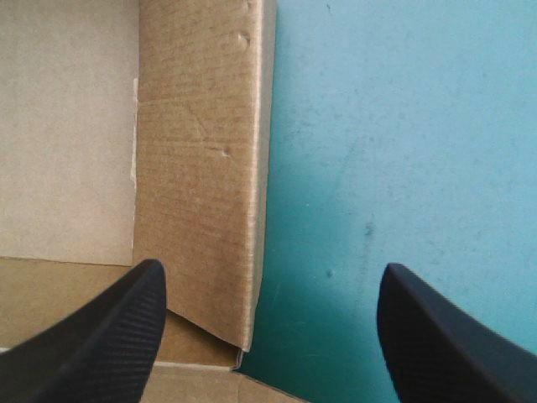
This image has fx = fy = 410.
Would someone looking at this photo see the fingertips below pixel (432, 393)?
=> no
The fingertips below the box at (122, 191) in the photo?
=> yes
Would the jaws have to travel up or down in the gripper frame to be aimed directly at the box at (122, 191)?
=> down
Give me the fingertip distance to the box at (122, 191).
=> 179 mm
